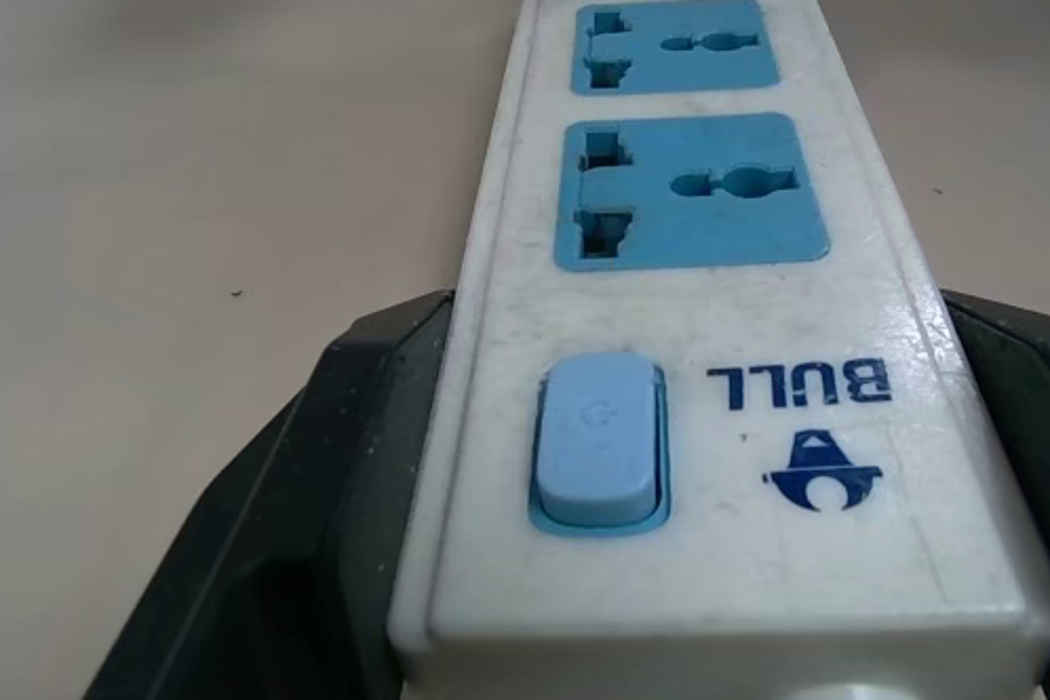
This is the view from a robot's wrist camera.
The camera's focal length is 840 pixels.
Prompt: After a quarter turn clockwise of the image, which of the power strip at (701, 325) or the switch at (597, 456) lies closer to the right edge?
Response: The power strip

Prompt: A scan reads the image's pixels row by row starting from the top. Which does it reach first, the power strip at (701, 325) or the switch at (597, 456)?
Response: The power strip

